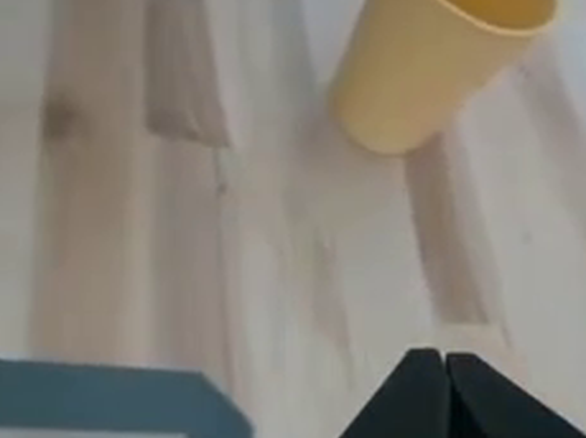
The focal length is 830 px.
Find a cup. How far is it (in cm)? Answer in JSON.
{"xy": [457, 11], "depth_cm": 33.3}
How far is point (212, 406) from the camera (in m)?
0.318
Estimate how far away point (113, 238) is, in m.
0.336
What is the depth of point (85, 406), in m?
0.297
